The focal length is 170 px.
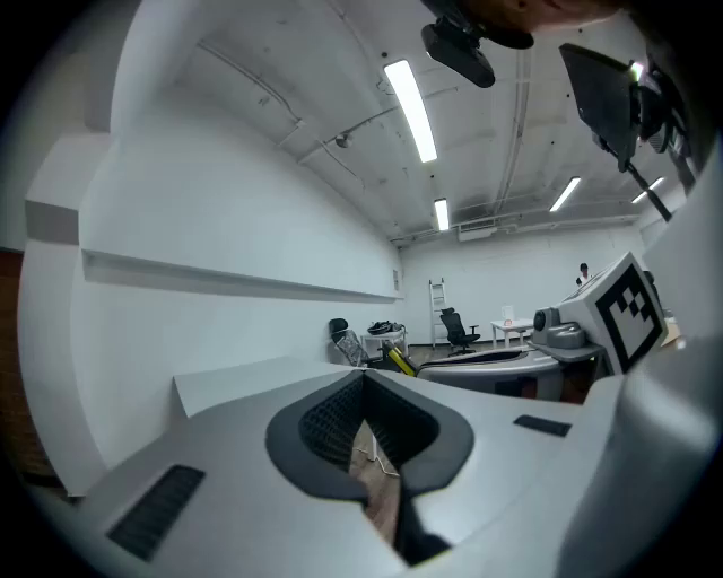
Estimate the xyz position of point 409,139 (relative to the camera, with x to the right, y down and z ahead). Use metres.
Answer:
(0.610, -1.909, 1.714)

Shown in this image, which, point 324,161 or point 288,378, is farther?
point 324,161

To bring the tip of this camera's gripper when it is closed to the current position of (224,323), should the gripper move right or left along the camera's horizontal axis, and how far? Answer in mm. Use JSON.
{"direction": "left", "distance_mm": 1027}

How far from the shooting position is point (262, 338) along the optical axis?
1.316 meters

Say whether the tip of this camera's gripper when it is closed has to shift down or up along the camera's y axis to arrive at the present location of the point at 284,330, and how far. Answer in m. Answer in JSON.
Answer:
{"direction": "down", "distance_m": 0.341}

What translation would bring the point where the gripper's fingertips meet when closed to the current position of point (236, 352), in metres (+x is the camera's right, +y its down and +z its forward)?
(-0.970, 0.440, 0.987)

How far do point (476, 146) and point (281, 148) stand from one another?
8.573 ft

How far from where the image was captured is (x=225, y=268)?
3.275ft

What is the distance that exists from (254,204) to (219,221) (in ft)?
1.193

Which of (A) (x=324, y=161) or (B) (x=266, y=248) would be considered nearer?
(B) (x=266, y=248)

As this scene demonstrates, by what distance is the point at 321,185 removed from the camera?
6.802 feet

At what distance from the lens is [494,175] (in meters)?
2.256

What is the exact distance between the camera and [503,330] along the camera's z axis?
176.8 centimetres

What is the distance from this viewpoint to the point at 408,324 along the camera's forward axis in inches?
181.70

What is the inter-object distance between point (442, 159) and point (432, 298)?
127.82 inches

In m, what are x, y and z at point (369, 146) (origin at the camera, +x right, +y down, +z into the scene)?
(0.108, -1.824, 1.796)

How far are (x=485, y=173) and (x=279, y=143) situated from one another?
3189mm

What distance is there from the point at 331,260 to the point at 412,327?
3360mm

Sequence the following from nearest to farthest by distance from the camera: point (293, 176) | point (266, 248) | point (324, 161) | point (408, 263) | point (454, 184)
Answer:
point (266, 248), point (293, 176), point (324, 161), point (454, 184), point (408, 263)

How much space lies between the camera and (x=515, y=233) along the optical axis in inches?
134.04

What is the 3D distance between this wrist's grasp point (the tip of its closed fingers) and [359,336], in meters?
2.629

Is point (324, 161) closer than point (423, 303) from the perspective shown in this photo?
Yes

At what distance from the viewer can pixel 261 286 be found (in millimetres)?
1376

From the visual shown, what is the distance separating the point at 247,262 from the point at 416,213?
338.0cm

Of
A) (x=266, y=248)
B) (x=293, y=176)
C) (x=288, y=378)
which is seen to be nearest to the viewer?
(x=288, y=378)

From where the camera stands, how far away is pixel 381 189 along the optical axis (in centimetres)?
262.6

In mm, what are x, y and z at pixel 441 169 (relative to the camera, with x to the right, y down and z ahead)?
(1288, -1933, 2281)
